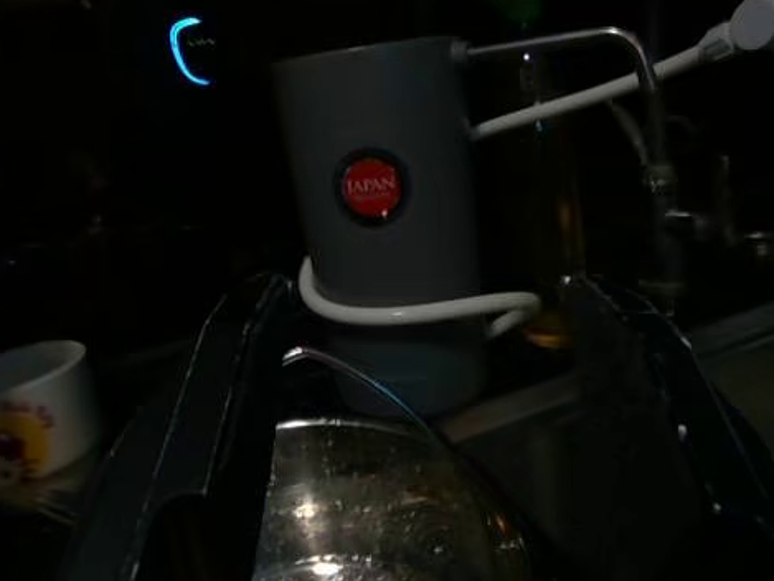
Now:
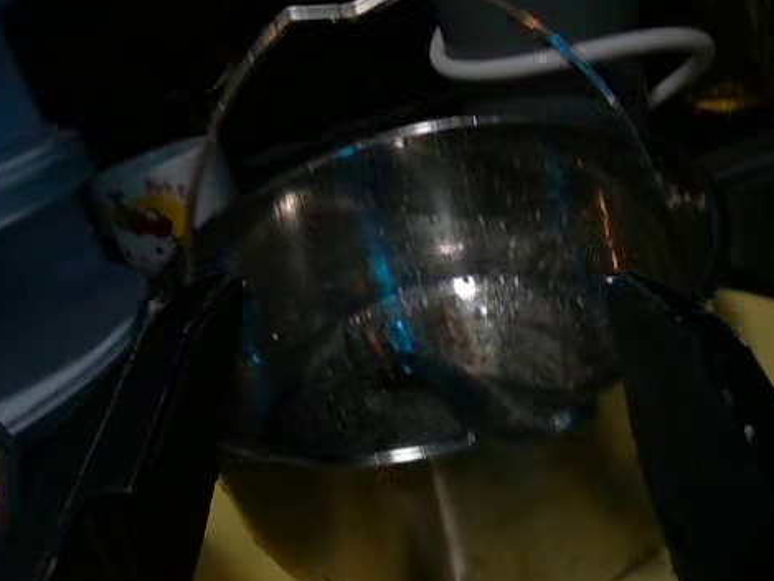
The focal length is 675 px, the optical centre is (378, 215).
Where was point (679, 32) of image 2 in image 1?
[512, 295]
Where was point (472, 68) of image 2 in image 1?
[336, 308]
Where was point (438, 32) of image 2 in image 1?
[308, 261]
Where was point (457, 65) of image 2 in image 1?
[323, 302]
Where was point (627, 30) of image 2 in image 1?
[470, 287]
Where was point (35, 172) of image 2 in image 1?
out of view
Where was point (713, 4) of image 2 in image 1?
[539, 259]
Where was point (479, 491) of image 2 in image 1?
out of view
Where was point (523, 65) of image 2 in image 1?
[382, 315]
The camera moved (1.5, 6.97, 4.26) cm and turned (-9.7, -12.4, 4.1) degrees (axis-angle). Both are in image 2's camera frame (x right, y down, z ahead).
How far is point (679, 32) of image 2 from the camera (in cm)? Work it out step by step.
Match in image 1: (512, 295)
Lens distortion: small
Without the rotation = (512, 295) rotated by (9.7, 12.4, -4.1) degrees = (674, 166)
Parallax in y = 166 - 32 = 134 px
Pixels from centre = 166 - 215 = -49 px
Depth = (focal length * move down - pixels from centre * move ahead) / parallax = (675 * 6.97 - (-49) * 4.26) / 134 = (4704.75 - (-208.74)) / 134 = 4913.49 / 134 = 36.7 cm
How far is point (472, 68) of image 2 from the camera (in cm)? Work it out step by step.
Match in image 1: (336, 308)
Lens distortion: small
Without the rotation = (336, 308) rotated by (9.7, 12.4, -4.1) degrees = (486, 191)
Parallax in y = 191 - 68 = 123 px
Pixels from centre = 191 - 215 = -24 px
Depth = (focal length * move down - pixels from centre * move ahead) / parallax = (675 * 6.97 - (-24) * 4.26) / 123 = (4704.75 - (-102.24)) / 123 = 4806.99 / 123 = 39.1 cm
